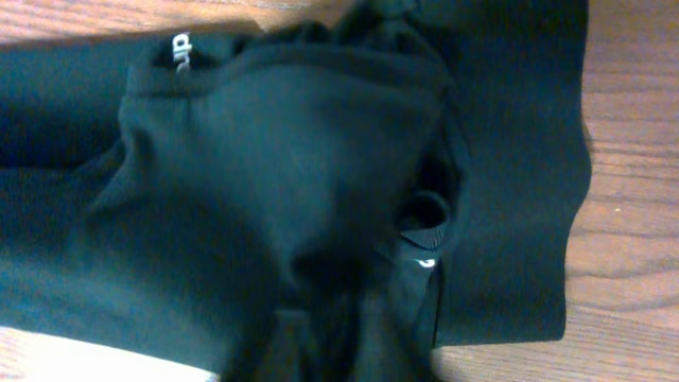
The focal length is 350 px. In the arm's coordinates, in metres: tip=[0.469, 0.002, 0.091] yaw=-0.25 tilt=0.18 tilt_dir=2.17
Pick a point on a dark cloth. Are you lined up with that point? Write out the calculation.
Dark cloth: pixel (206, 184)
Where the gripper would land: (355, 225)
Gap right in the picture ≈ -0.082 m
Gap up in the picture ≈ 0.008 m
Picture right, in the arm's axes = (cos(yaw), sin(yaw)) = (cos(-0.25), sin(-0.25)) = (0.969, -0.247)
Picture up, in the arm's axes = (-sin(yaw), cos(yaw)) = (0.247, 0.969)
Move = gap right * picture right + gap up * picture up = -0.082 * (0.969, -0.247) + 0.008 * (0.247, 0.969) = (-0.077, 0.028) m
Goal = tip + move = (0.469, 0.002) + (-0.077, 0.028) = (0.392, 0.030) m
Length of the move = sqrt((-0.077)^2 + 0.028^2) = 0.082 m
Lined up (within 0.02 m)? 0.082 >= 0.02, so no
